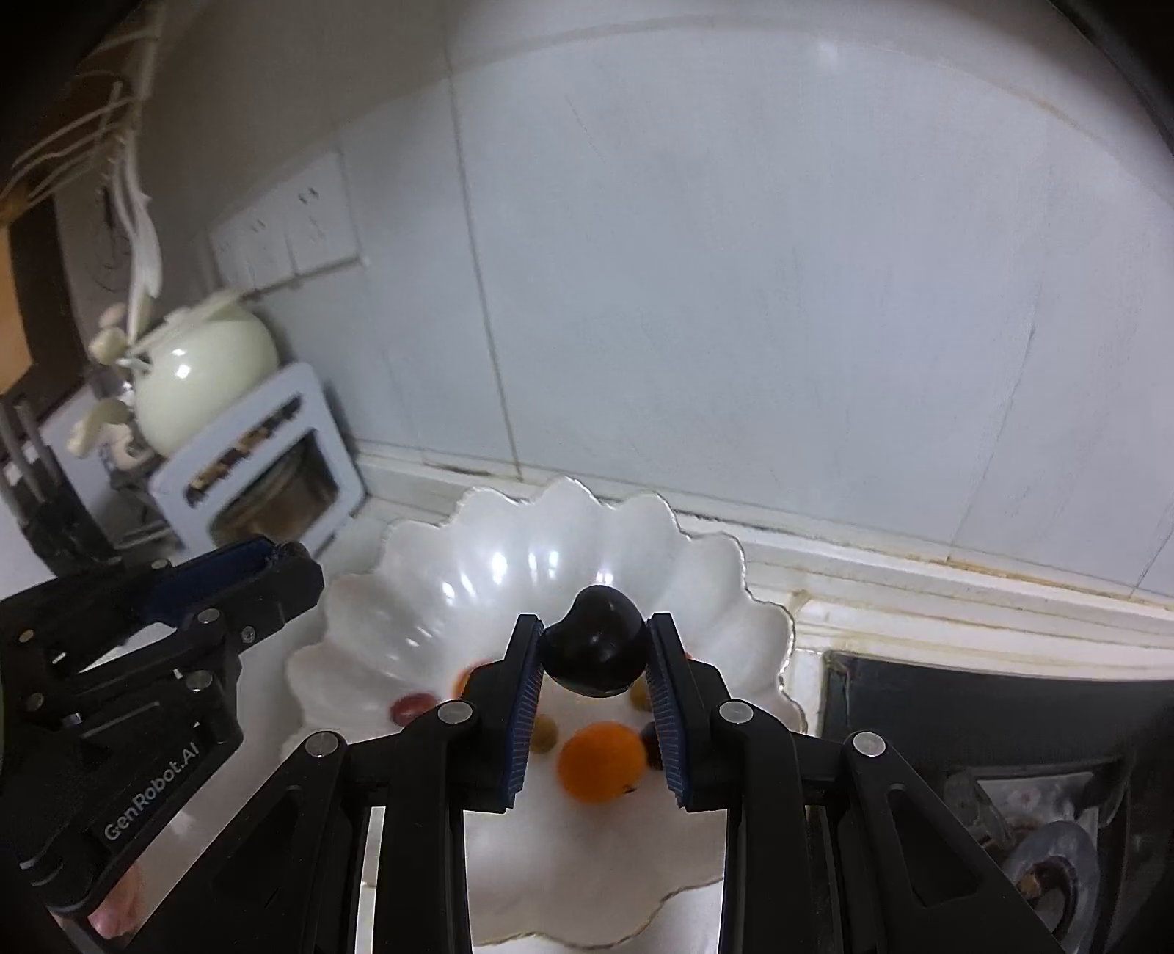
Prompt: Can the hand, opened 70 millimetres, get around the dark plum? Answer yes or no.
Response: Yes.

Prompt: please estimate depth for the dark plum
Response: 106 millimetres.

